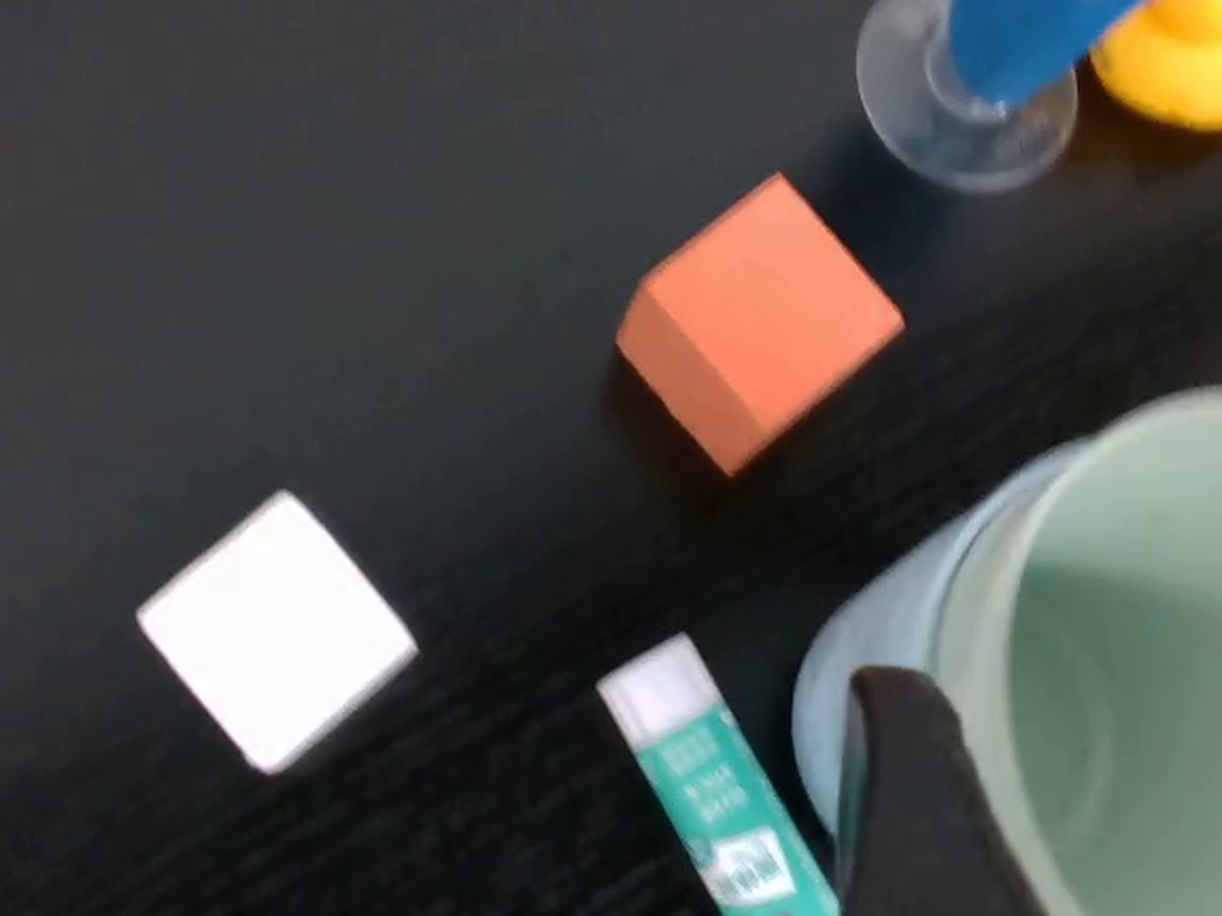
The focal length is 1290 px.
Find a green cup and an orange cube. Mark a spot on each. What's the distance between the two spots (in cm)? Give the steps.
Green cup: at (1146, 617), depth ≈ 23.2 cm
Orange cube: at (764, 315), depth ≈ 26.3 cm
Difference in the image plane ≈ 8.6 cm
Depth difference = 26.3 - 23.2 = 3.1 cm
Distance = √(difference in the image plane² + depth difference²) = √(8.6² + 3.1²) = 9.1 cm
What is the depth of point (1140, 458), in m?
0.183
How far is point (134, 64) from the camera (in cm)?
30.0
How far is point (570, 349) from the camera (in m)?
0.293
